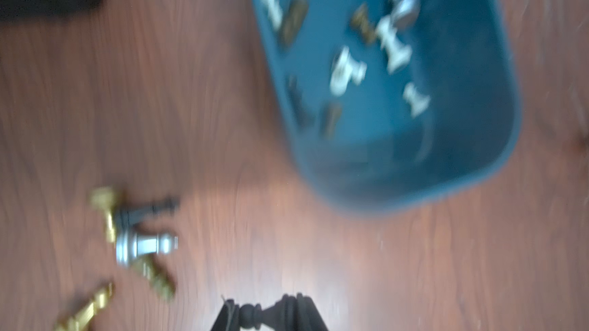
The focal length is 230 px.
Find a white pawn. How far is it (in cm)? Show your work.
Position in the image: (350, 69)
Opposite edges: (334, 95), (355, 60)
Span in the image = sqrt((355 - 334)^2 + (95 - 60)^2) = 41 px
Real span ≈ 3.8 cm
Depth = focal length * real span / span in the image = 230 * 3.8 / 41 = 21.3 cm
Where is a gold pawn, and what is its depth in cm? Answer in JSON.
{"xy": [71, 329], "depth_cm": 17.2}
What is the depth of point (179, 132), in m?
0.20
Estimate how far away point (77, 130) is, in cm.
19.8
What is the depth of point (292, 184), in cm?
21.3
